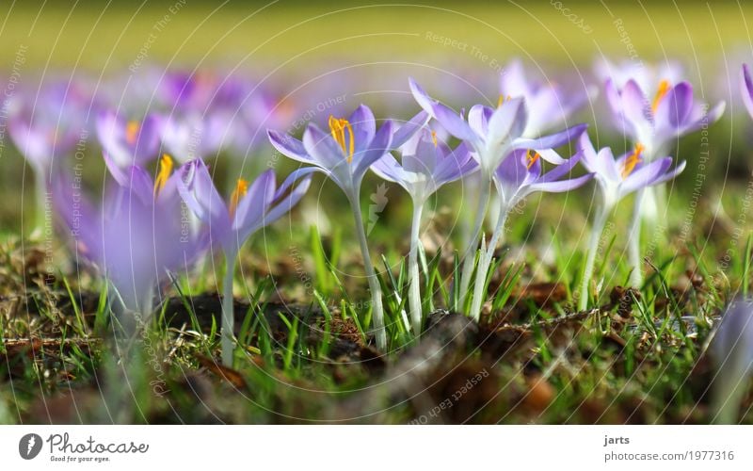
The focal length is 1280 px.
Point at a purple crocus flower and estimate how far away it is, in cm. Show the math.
Location: (350, 170)
Endpoints: (341, 118), (384, 348)
Size in the image = √((384 − 341)² + (348 − 118)²) = 234 px
Actual size ≈ 9.7 cm
Depth = focal length × actual size / size in the image = 1280 × 9.7 / 234 = 53.1 cm
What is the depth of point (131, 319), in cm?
57.0
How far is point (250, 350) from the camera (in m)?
0.57
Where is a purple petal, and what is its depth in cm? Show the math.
Location: (552, 138)
Endpoints: (513, 148), (587, 126)
Size in the image = √((587 − 513)² + (148 − 126)²) = 77 px
Actual size ≈ 3.3 cm
Depth = focal length × actual size / size in the image = 1280 × 3.3 / 77 = 54.9 cm
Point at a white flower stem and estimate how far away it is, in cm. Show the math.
Location: (370, 276)
Endpoints: (355, 195), (383, 349)
Size in the image = √((383 − 355)² + (349 − 195)²) = 157 px
Actual size ≈ 6.7 cm
Depth = focal length × actual size / size in the image = 1280 × 6.7 / 157 = 54.6 cm
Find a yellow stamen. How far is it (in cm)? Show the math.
Location: (343, 136)
Endpoints: (331, 115), (352, 160)
Size in the image = √((352 − 331)² + (160 − 115)²) = 50 px
Actual size ≈ 2.1 cm
Depth = focal length × actual size / size in the image = 1280 × 2.1 / 50 = 53.8 cm
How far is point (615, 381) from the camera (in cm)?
56.8
